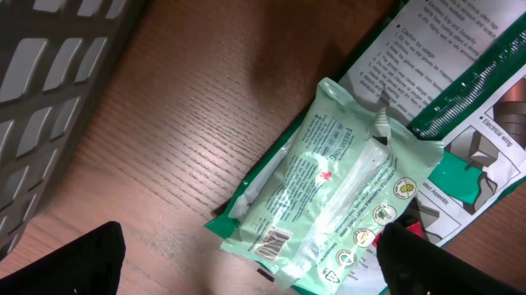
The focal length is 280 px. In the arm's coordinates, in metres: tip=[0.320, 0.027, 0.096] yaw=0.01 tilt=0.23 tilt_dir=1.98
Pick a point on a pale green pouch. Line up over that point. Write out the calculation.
Pale green pouch: pixel (338, 190)
Going straight down, the gripper lands at: (261, 148)
Error right in the picture ≈ 0.047 m
Error up in the picture ≈ -0.013 m
Picture right, in the arm's axes = (cos(yaw), sin(yaw)) = (cos(0.01), sin(0.01)) = (1.000, 0.010)
Picture up, in the arm's axes = (-sin(yaw), cos(yaw)) = (-0.010, 1.000)
Move = error right · picture right + error up · picture up = 0.047 · (1.000, 0.010) + (-0.013) · (-0.010, 1.000) = (0.047, -0.013) m
Goal = tip + move = (0.320, 0.027) + (0.047, -0.013) = (0.367, 0.014) m
Length of the move = √(0.047² + (-0.013)²) = 0.049 m
Lined up already (within 0.02 m)? 0.049 ≥ 0.02, so no
